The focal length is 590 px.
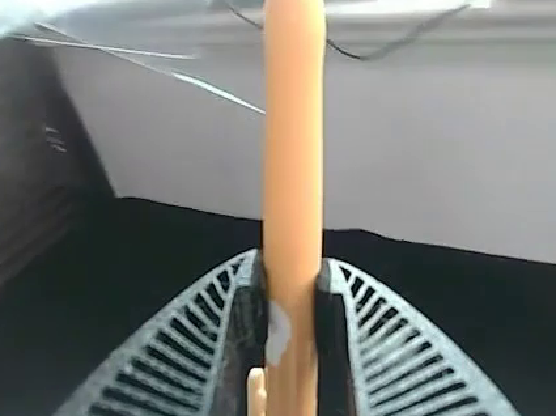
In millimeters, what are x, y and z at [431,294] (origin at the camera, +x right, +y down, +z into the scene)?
(150, 85, 583)

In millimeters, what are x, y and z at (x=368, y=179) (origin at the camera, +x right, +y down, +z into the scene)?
(81, -25, 531)

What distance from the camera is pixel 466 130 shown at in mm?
456

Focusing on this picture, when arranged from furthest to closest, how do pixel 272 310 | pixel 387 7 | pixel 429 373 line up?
pixel 387 7 > pixel 272 310 > pixel 429 373

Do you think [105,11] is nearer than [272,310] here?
No

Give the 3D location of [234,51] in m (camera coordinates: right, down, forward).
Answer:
(-0.039, -0.142, 0.534)

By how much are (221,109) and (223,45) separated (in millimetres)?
80

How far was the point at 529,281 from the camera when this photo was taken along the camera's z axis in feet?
1.84

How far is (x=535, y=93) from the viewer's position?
0.41 metres

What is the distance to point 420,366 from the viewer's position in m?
0.10

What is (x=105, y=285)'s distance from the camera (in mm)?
668

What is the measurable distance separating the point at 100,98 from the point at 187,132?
0.369 feet

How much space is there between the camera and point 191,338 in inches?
4.16

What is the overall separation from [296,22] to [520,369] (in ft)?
1.50

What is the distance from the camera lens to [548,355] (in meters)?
0.50

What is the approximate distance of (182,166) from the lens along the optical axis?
0.68 metres

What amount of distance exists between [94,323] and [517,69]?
1.527 ft

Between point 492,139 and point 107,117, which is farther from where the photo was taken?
point 107,117

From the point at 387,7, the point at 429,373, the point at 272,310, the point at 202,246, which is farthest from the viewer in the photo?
the point at 202,246

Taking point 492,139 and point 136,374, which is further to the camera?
point 492,139

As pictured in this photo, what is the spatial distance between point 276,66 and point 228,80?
0.46 metres

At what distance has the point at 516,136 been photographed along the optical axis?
44.0cm

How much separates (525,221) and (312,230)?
41.0cm
